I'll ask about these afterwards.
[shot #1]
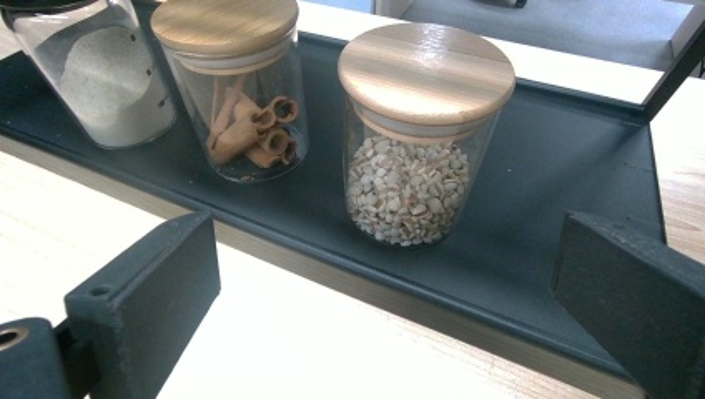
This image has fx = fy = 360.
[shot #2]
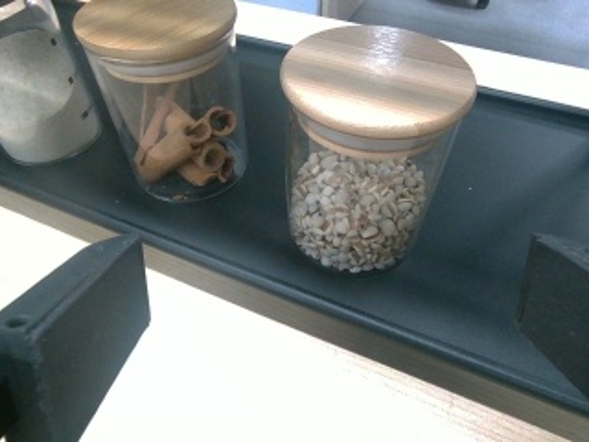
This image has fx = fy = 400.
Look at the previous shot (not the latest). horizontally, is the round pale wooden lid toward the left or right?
left
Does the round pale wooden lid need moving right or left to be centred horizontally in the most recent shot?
right
